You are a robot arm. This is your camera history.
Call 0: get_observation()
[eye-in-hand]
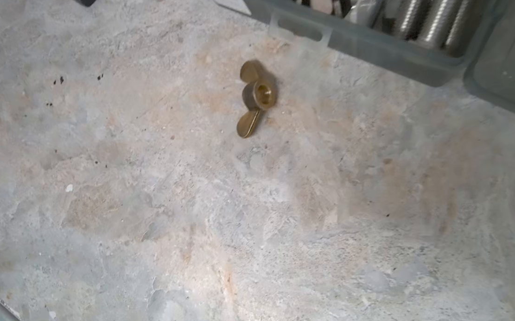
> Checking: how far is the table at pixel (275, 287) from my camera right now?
23.5 cm.
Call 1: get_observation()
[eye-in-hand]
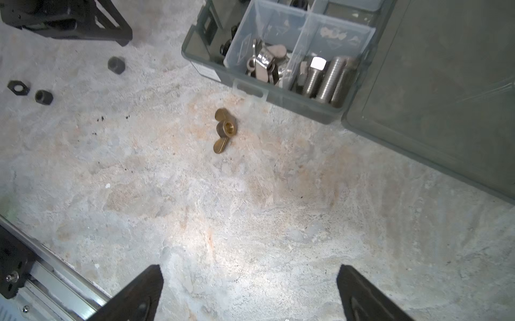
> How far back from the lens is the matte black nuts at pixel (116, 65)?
28.6 cm.
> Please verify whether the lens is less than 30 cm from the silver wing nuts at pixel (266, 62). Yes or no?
Yes.
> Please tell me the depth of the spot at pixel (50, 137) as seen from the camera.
31.4 cm.
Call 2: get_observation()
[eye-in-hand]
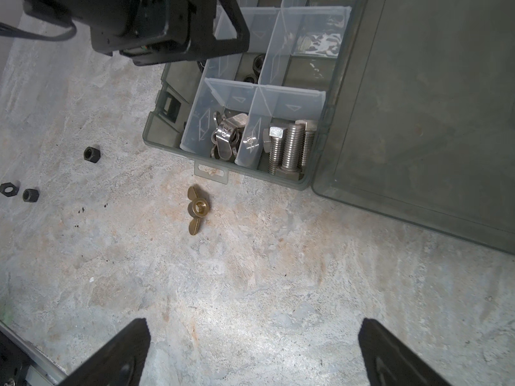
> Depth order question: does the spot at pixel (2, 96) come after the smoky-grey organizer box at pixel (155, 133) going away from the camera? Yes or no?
Yes.
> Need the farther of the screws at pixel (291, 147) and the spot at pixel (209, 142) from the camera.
The spot at pixel (209, 142).
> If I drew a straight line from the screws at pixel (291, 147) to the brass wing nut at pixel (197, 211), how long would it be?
13.6 cm.
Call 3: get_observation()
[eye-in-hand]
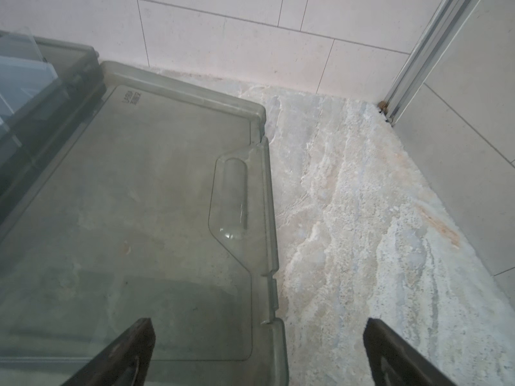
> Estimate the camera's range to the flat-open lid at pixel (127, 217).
18.2 cm.
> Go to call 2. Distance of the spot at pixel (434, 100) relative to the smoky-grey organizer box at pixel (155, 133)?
30.3 cm.
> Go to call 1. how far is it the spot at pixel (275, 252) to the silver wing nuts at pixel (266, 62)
21.5 cm.
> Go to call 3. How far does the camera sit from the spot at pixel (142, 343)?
8.1 cm.
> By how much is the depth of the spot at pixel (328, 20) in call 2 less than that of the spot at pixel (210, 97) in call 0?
6.0 cm.
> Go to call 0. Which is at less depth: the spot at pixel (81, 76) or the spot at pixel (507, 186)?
The spot at pixel (507, 186).
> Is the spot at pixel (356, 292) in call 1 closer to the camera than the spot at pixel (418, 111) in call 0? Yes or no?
Yes.
